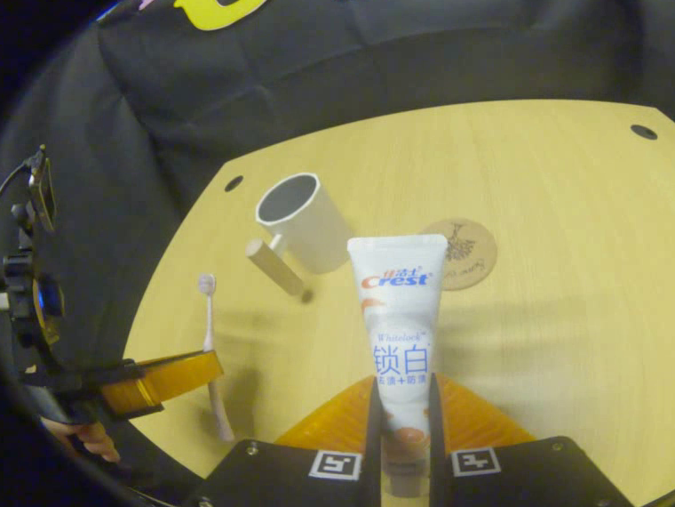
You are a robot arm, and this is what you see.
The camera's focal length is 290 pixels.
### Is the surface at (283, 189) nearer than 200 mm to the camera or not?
no

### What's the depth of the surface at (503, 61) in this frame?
about 374 mm

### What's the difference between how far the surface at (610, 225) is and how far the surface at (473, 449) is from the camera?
about 144 mm

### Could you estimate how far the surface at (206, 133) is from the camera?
about 763 mm

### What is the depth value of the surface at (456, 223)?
about 300 mm

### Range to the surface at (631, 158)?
about 222 mm

